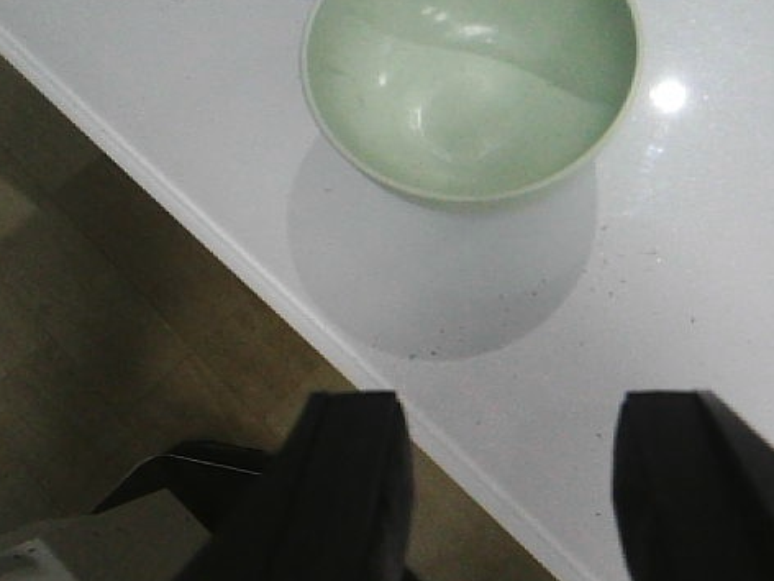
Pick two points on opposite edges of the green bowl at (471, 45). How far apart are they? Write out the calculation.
True size ≈ 12.8 cm
Edge pixels: (302, 57), (637, 57)
Size in the image = 637 - 302 = 335 px
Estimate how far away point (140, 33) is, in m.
0.398
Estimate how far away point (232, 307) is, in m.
1.257
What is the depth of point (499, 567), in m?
1.045
